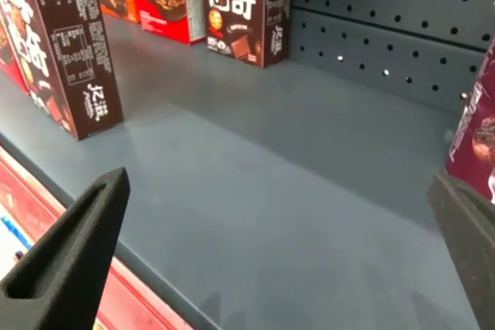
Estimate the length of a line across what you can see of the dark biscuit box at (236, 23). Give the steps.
Physical size: about 9.8 cm
Opposite edges: (206, 23), (289, 23)
Size in the image = 289 - 206 = 83 px
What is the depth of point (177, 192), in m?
0.290
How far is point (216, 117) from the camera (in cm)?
37.0
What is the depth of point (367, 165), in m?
0.320
